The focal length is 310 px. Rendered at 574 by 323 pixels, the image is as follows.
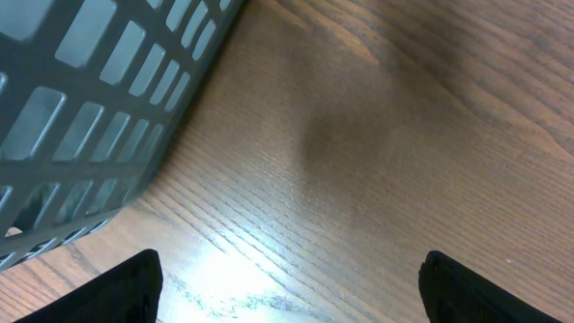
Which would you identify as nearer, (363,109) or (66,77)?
(66,77)

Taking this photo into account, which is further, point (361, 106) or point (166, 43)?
point (361, 106)

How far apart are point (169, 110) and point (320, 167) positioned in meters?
0.11

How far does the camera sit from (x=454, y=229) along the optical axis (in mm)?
226

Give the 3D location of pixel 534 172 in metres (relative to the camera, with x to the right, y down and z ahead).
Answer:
(0.179, 0.008, 0.224)

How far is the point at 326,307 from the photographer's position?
0.753ft

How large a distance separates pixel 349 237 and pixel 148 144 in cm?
15.2

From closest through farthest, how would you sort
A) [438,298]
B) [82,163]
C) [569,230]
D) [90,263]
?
[438,298], [82,163], [569,230], [90,263]

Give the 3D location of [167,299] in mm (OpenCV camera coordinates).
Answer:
(-91, 105, 239)

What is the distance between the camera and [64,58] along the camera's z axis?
106 millimetres

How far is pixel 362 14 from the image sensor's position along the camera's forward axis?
0.791 feet

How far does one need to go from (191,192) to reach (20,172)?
0.14 m

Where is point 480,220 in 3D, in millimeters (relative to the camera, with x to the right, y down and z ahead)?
(140, 42, 225)

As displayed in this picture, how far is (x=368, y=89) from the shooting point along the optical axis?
0.24 meters

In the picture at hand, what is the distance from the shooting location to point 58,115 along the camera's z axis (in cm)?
10.9

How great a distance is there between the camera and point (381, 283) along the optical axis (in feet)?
0.75

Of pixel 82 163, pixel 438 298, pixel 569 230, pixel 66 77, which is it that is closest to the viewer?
pixel 438 298

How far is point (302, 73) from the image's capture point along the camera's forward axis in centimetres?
24.2

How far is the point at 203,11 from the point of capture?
17.5cm

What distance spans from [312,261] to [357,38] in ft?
0.57

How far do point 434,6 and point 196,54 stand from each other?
0.18m

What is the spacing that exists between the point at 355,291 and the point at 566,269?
0.15 m

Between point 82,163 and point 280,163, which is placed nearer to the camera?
point 82,163
